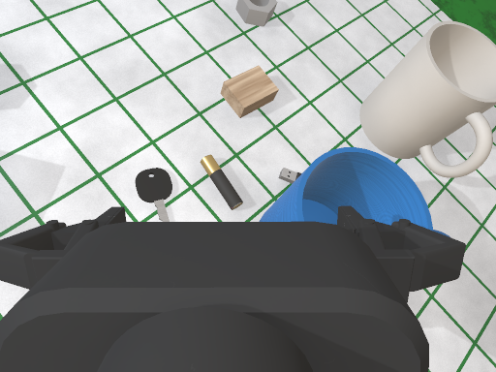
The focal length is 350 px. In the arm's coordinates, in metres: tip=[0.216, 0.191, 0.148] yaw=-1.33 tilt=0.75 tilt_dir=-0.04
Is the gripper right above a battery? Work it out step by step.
Battery: pixel (221, 182)
Going straight down, the gripper lands at: (209, 249)
Offset right in the picture: about 0.006 m
Offset up in the picture: about 0.048 m
Picture right, in the arm's axes = (cos(yaw), sin(yaw)) = (cos(-1.33), sin(-1.33)) = (0.238, -0.971)
Picture up, in the arm's axes = (-sin(yaw), cos(yaw)) = (0.971, 0.238)
Move = offset right * picture right + offset up * picture up = 0.006 * (0.238, -0.971) + 0.048 * (0.971, 0.238) = (0.048, 0.006) m
Target = tip + move = (0.216, 0.191) + (0.048, 0.006) = (0.264, 0.197) m
Length of the move = sqrt(0.048^2 + 0.006^2) = 0.048 m
Lined up (within 0.02 m)? 0.048 >= 0.02, so no
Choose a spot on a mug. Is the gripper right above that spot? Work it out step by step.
Mug: pixel (433, 101)
Going straight down, the gripper lands at: (209, 249)
Offset right in the picture: about 0.148 m
Offset up in the picture: about 0.102 m
Picture right, in the arm's axes = (cos(yaw), sin(yaw)) = (cos(-1.33), sin(-1.33)) = (0.238, -0.971)
Picture up, in the arm's axes = (-sin(yaw), cos(yaw)) = (0.971, 0.238)
Move = offset right * picture right + offset up * picture up = 0.148 * (0.238, -0.971) + 0.102 * (0.971, 0.238) = (0.134, -0.119) m
Target = tip + move = (0.216, 0.191) + (0.134, -0.119) = (0.350, 0.072) m
Length of the move = sqrt(0.134^2 + (-0.119)^2) = 0.179 m
Lined up (within 0.02 m)? 0.179 >= 0.02, so no
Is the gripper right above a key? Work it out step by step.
Key: pixel (155, 189)
Going straight down, the gripper lands at: (209, 249)
Offset right in the picture: about -0.040 m
Offset up in the picture: about 0.041 m
Picture right, in the arm's axes = (cos(yaw), sin(yaw)) = (cos(-1.33), sin(-1.33)) = (0.238, -0.971)
Picture up, in the arm's axes = (-sin(yaw), cos(yaw)) = (0.971, 0.238)
Move = offset right * picture right + offset up * picture up = -0.040 * (0.238, -0.971) + 0.041 * (0.971, 0.238) = (0.030, 0.049) m
Target = tip + move = (0.216, 0.191) + (0.030, 0.049) = (0.246, 0.240) m
Length of the move = sqrt(0.030^2 + 0.049^2) = 0.057 m
Lined up (within 0.02 m)? 0.057 >= 0.02, so no
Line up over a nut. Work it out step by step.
Nut: pixel (256, 13)
Going straight down, the gripper lands at: (209, 249)
Offset right in the picture: about 0.031 m
Offset up in the picture: about 0.220 m
Picture right, in the arm's axes = (cos(yaw), sin(yaw)) = (cos(-1.33), sin(-1.33)) = (0.238, -0.971)
Picture up, in the arm's axes = (-sin(yaw), cos(yaw)) = (0.971, 0.238)
Move = offset right * picture right + offset up * picture up = 0.031 * (0.238, -0.971) + 0.220 * (0.971, 0.238) = (0.221, 0.022) m
Target = tip + move = (0.216, 0.191) + (0.221, 0.022) = (0.437, 0.213) m
Length of the move = sqrt(0.221^2 + 0.022^2) = 0.222 m
Lined up before moving (within 0.02 m)? 0.222 >= 0.02, so no
